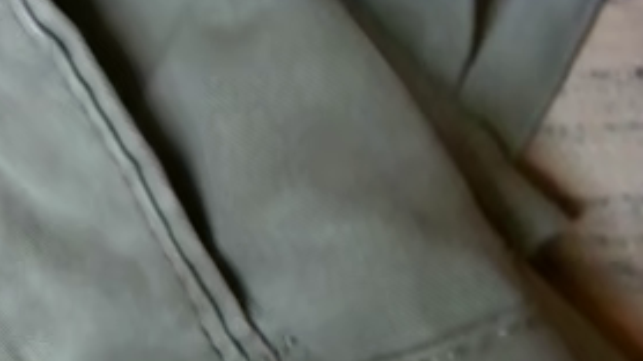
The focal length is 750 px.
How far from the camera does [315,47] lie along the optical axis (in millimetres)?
105

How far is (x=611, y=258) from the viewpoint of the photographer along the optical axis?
0.106m

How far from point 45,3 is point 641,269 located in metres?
0.098

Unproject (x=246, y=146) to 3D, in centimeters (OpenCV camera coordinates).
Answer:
(-1.1, -0.5, 10.8)

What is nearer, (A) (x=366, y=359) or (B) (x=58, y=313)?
(A) (x=366, y=359)

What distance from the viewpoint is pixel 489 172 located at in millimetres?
107

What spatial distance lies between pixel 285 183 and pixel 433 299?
0.025m

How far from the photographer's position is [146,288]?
11.9cm

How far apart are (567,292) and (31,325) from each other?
0.295 ft

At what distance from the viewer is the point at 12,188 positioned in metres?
0.133

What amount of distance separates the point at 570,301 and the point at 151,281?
6.2 cm

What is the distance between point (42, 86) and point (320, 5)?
2.06 inches

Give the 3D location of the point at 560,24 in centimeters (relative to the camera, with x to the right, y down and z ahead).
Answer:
(3.0, -2.0, 10.4)

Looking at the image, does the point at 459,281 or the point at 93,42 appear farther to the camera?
the point at 93,42

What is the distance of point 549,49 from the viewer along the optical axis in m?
0.106

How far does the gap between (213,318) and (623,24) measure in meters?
0.068

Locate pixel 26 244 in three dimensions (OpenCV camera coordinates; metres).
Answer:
(-0.054, 0.012, 0.132)

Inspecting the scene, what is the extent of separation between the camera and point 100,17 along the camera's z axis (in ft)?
0.396

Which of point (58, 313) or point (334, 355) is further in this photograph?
point (58, 313)

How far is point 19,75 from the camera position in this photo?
12.8 centimetres

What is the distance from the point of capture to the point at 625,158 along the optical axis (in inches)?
4.10
